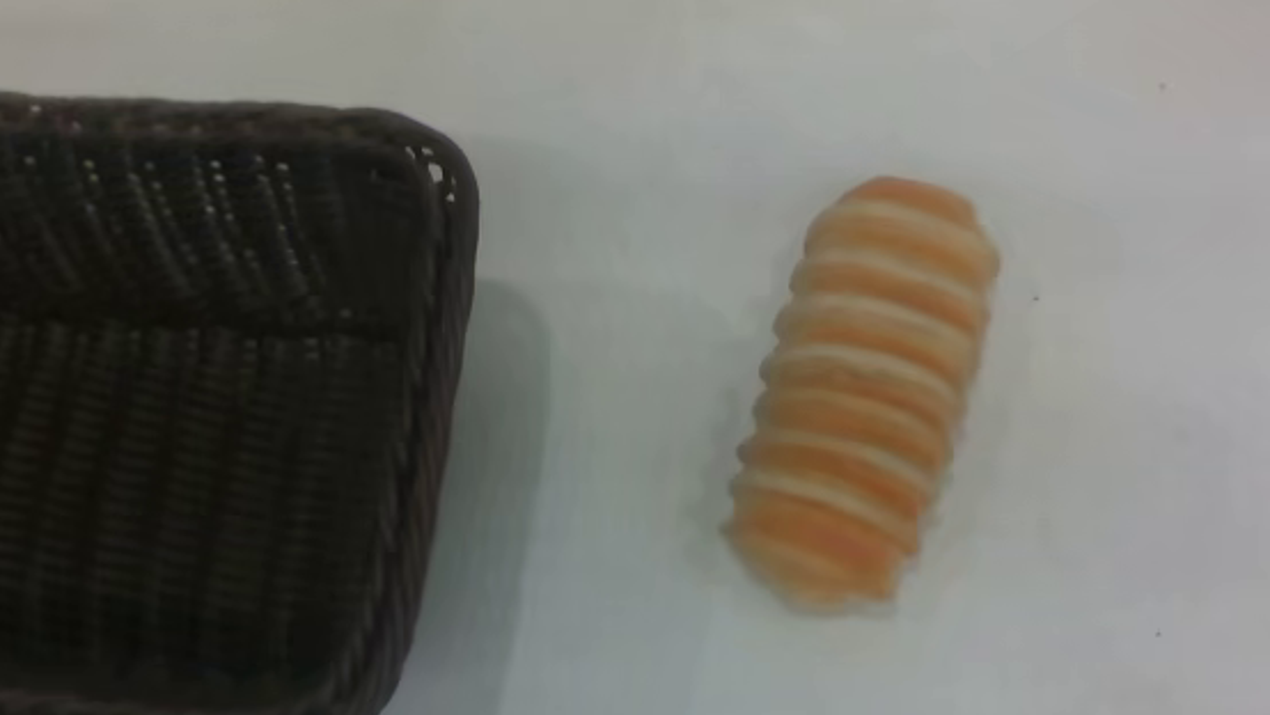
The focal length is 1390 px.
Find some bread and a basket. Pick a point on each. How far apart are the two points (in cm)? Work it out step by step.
Bread: at (867, 370), depth: about 41.7 cm
Basket: at (140, 342), depth: about 50.5 cm
Offset in the image plane: about 24.2 cm
Depth offset = 50.5 - 41.7 = 8.8 cm
Distance = sqrt(offset in the image plane^2 + depth offset^2) = sqrt(24.2^2 + 8.8^2) = 25.8 cm
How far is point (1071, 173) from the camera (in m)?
0.48
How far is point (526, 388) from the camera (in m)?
0.49
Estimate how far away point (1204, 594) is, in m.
0.42
